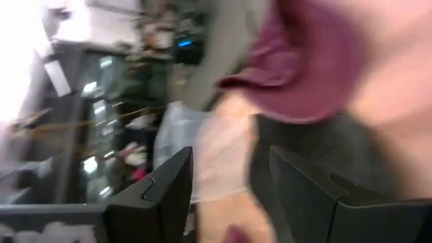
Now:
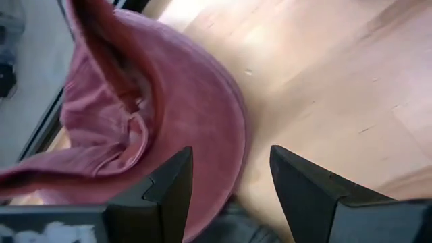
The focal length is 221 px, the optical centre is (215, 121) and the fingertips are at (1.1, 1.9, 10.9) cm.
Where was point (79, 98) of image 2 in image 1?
[259, 49]
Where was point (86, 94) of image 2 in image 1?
[264, 45]
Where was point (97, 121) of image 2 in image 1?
[266, 63]
